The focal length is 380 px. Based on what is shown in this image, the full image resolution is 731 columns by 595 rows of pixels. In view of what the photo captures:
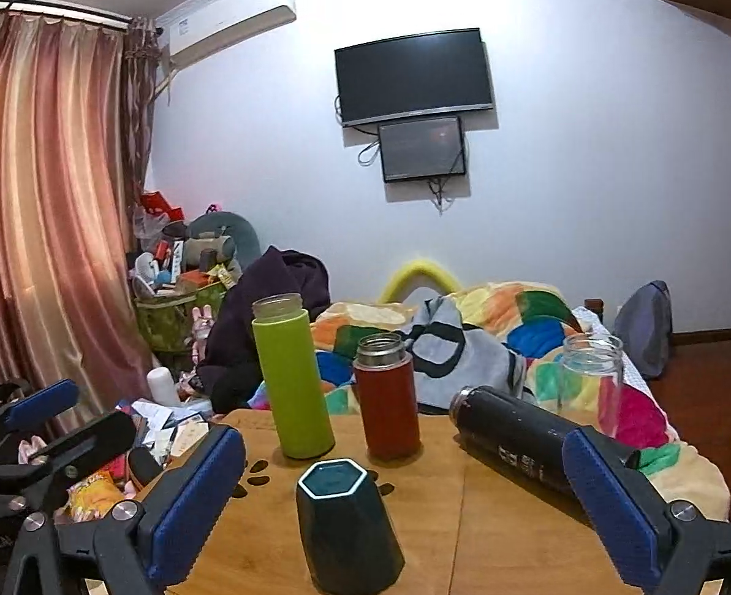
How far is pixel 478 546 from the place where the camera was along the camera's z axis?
0.240m

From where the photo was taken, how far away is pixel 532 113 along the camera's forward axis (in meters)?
1.548

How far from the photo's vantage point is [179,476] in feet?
0.273

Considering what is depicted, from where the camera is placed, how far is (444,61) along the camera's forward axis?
153.2 cm

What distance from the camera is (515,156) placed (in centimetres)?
163.1

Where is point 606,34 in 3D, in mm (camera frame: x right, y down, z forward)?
(1175, -1395, 1294)

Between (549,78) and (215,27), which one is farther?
(215,27)

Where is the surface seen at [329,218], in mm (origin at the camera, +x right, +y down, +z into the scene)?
(-193, -416, 1960)

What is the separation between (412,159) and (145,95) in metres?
1.815

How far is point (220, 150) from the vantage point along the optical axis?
2.014 meters

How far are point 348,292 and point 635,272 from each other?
1.550 m

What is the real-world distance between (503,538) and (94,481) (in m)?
0.822

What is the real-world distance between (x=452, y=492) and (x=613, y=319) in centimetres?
182.9

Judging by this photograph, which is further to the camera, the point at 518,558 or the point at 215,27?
the point at 215,27

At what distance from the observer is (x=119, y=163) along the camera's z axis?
72.11 inches

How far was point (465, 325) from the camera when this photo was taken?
794mm

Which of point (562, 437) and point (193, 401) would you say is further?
point (193, 401)

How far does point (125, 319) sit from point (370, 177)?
1.498 meters

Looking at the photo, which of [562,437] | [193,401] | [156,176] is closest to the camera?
[562,437]

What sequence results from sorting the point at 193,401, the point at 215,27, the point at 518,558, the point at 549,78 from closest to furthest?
1. the point at 518,558
2. the point at 193,401
3. the point at 549,78
4. the point at 215,27

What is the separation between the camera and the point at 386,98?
165.6 centimetres

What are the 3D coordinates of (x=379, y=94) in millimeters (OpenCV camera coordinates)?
(49, -986, 1658)

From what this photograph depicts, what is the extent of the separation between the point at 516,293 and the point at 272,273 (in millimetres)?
734
